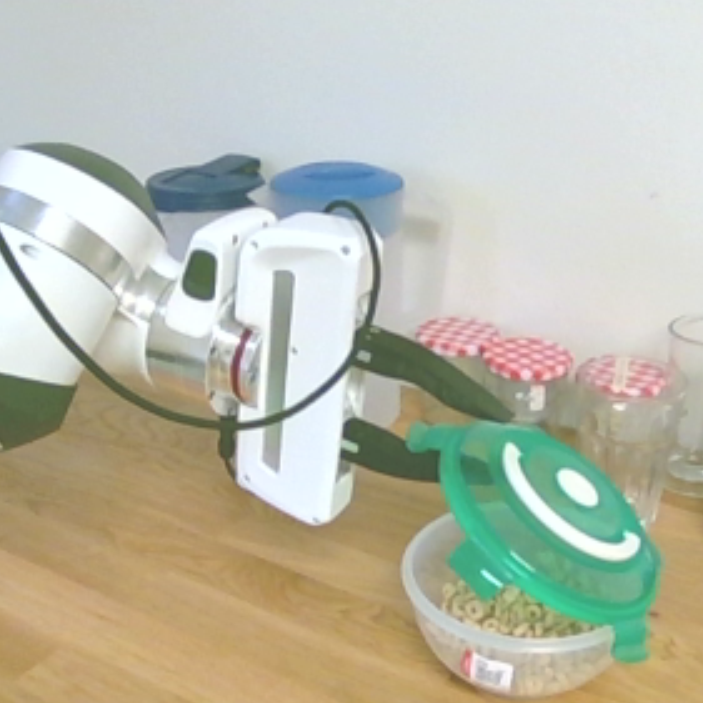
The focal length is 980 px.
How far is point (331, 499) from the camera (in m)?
0.64
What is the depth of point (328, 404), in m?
0.60
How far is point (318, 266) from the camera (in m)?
0.55
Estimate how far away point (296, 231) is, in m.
0.55
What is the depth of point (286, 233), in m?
0.55
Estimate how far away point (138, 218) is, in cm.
56.6
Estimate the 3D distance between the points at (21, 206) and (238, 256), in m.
0.12
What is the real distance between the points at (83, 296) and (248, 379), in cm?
11.1
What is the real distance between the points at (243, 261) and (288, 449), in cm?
12.5
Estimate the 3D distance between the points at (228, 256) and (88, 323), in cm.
8.8
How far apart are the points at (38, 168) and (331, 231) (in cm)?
16.1
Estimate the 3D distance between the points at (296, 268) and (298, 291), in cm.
1.3
